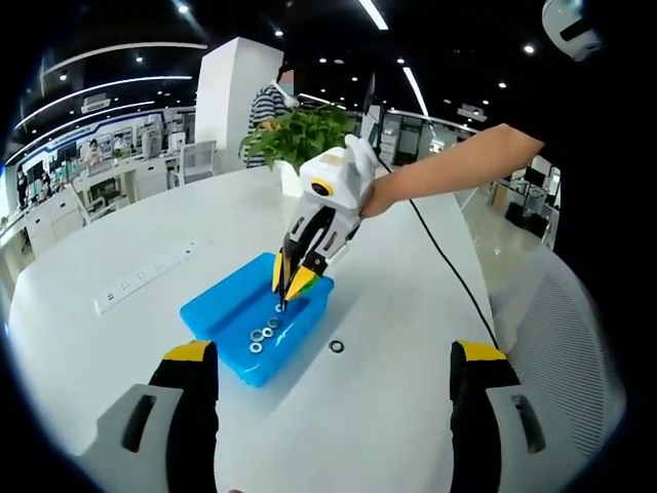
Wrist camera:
| larger camera distance the spot at (x=371, y=419) or the spot at (x=301, y=390) | the spot at (x=301, y=390) |
| deeper of the spot at (x=361, y=178) and the spot at (x=210, y=86) | the spot at (x=210, y=86) |
| range to the spot at (x=280, y=372) | 20.6 cm |
